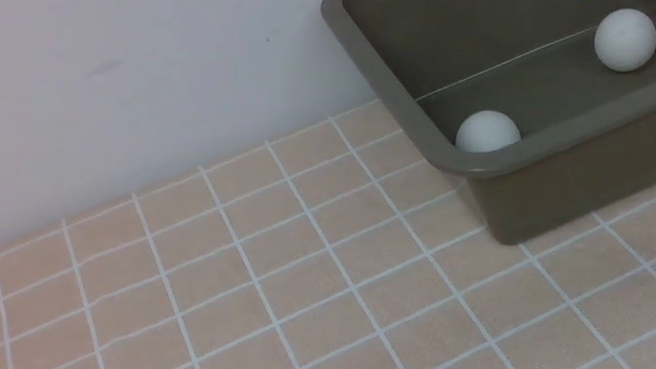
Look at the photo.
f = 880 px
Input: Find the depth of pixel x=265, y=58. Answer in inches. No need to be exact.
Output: ~24 in
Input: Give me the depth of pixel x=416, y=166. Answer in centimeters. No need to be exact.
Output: ~56 cm
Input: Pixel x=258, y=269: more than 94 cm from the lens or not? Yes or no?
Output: no
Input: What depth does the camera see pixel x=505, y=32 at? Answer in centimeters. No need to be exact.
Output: ~62 cm
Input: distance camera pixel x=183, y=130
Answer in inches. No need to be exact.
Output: ~24 in
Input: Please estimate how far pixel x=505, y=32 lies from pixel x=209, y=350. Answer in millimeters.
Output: ~303 mm
